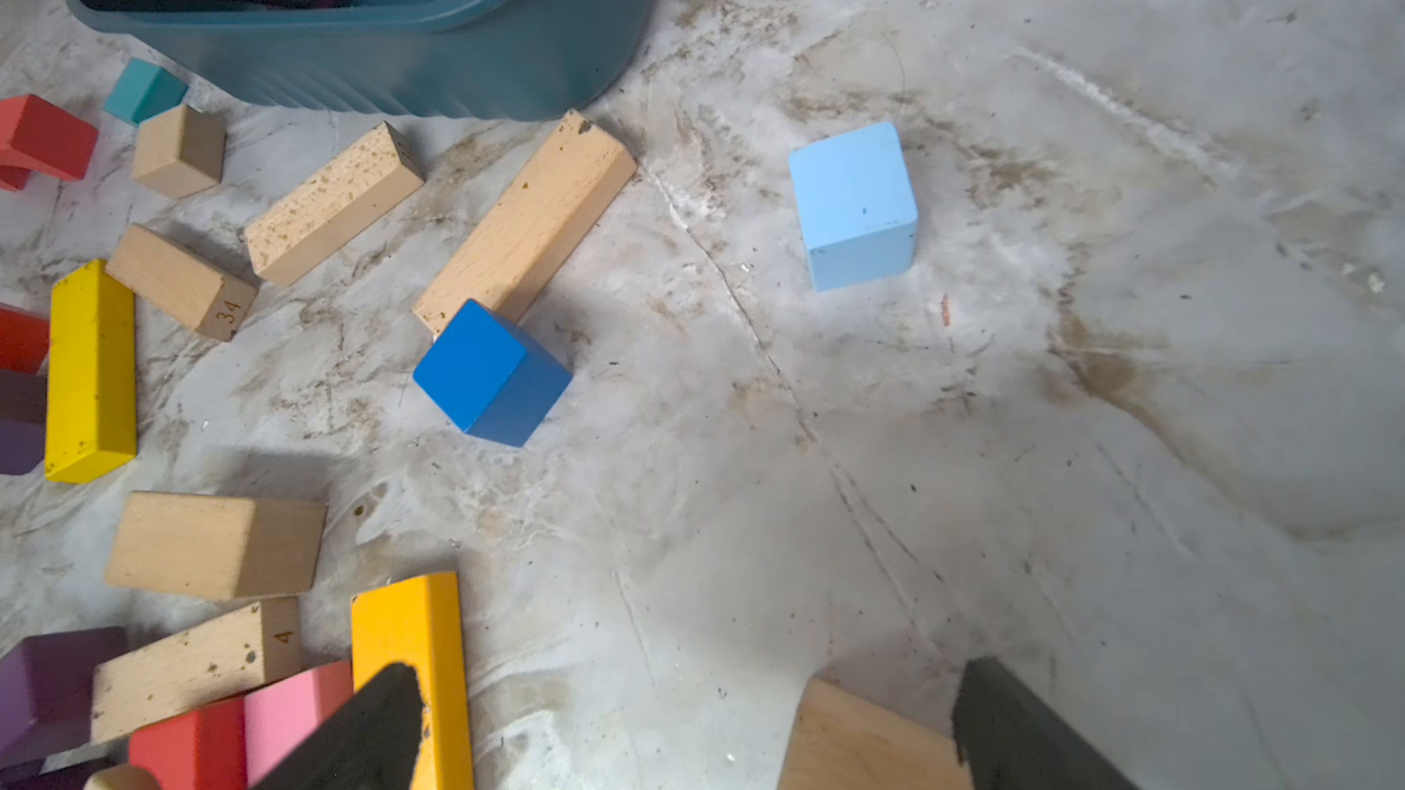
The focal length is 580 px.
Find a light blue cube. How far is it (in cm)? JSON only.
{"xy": [856, 207], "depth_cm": 15.3}
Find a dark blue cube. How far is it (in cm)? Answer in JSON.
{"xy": [487, 373], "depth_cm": 17.2}
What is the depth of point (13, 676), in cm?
19.7
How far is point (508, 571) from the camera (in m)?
0.186
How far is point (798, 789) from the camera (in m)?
0.124
